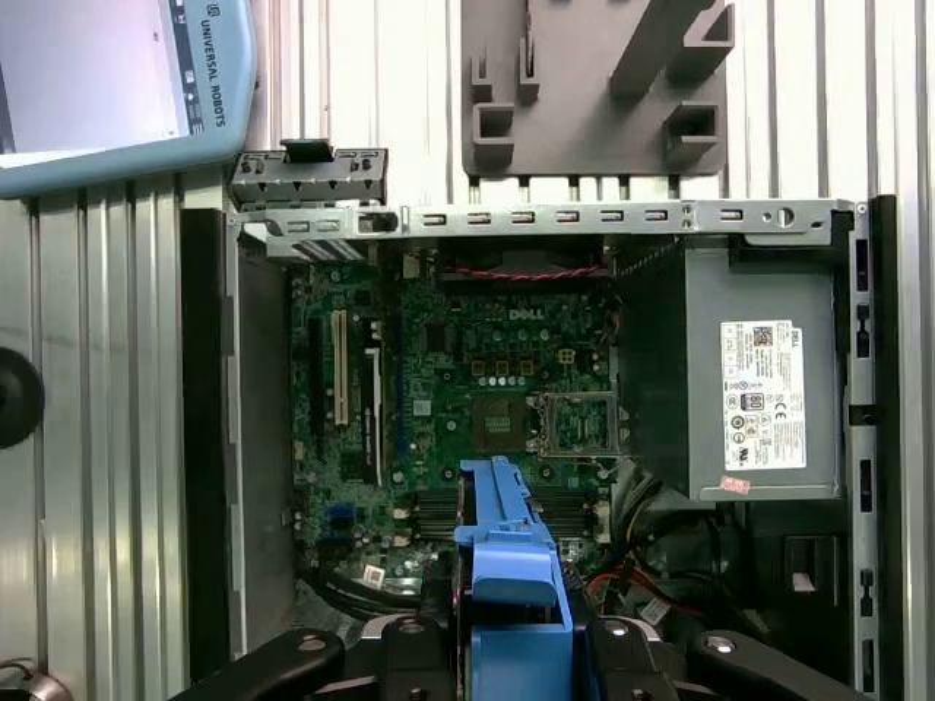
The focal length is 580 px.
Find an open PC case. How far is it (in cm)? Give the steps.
Position in the image: (206, 440)
Opposite edges: (185, 420), (879, 443)
Size in the image = √((879 − 185)² + (443 − 420)²) = 694 px
Actual size ≈ 34.9 cm
Depth = focal length × actual size ÷ size in the image = 580 × 34.9 ÷ 694 = 29.2 cm
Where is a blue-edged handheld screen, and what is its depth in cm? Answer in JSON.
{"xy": [133, 88], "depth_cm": 43.4}
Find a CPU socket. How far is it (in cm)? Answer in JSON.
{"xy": [577, 424], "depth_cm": 44.0}
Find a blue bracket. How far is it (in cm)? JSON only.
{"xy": [504, 548], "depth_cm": 13.1}
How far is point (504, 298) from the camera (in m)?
0.440
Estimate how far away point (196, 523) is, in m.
0.288
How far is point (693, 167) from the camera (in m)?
0.450
